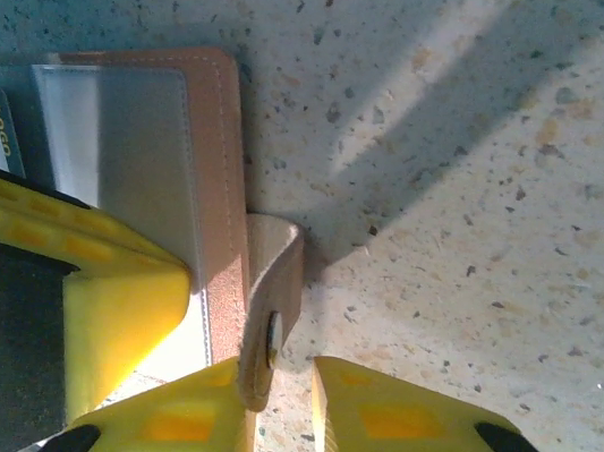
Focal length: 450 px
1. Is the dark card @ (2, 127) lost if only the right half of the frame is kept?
yes
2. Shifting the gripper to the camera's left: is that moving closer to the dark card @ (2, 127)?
yes
